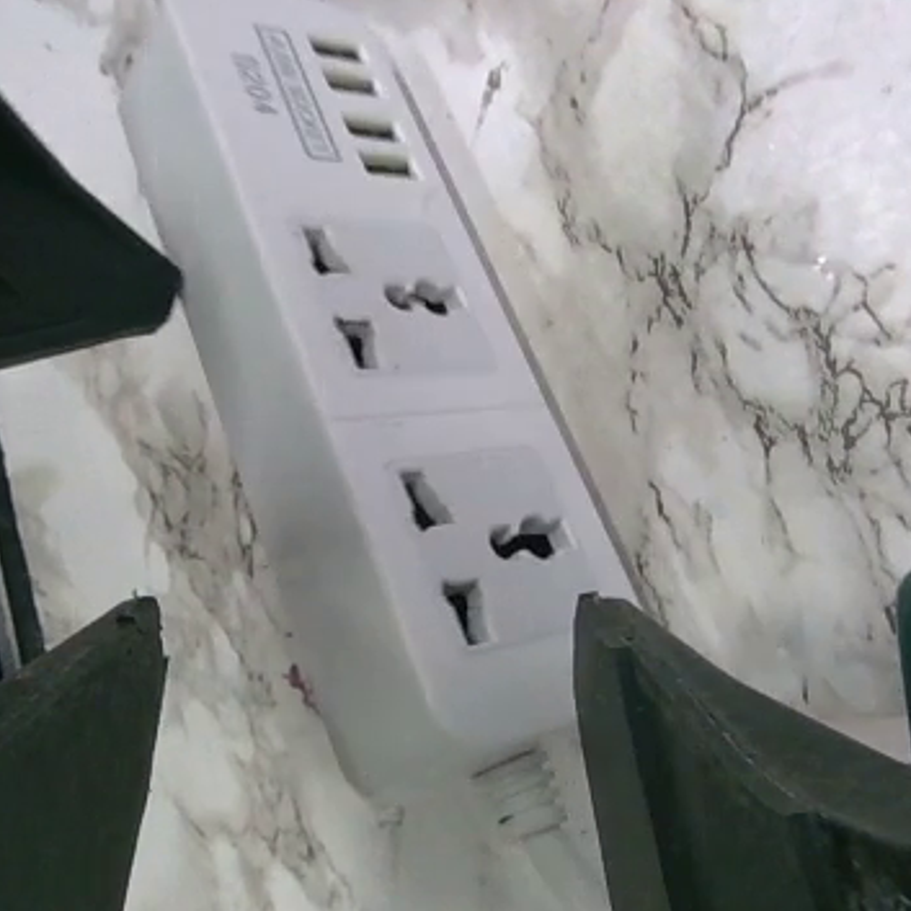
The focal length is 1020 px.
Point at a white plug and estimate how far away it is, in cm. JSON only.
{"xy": [432, 527], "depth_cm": 16.1}
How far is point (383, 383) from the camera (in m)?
0.169
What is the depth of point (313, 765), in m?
0.221
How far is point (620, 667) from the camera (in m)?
0.116
